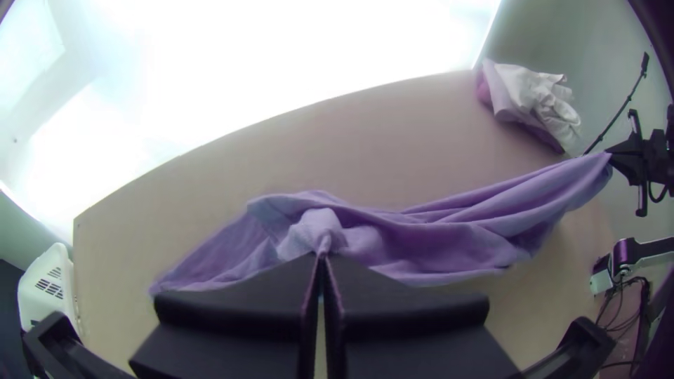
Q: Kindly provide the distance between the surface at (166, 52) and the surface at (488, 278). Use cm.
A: Around 74 centimeters.
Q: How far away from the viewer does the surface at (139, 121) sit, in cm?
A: The depth is 48 centimeters.
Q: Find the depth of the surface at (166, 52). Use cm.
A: 39 centimeters or so.
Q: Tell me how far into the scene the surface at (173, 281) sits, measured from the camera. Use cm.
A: 26 centimeters or so.
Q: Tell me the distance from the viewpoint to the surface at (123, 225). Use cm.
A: It's about 30 centimeters away.
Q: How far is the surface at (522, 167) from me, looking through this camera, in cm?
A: About 38 centimeters.
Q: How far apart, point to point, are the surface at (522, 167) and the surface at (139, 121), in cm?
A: Approximately 92 centimeters.
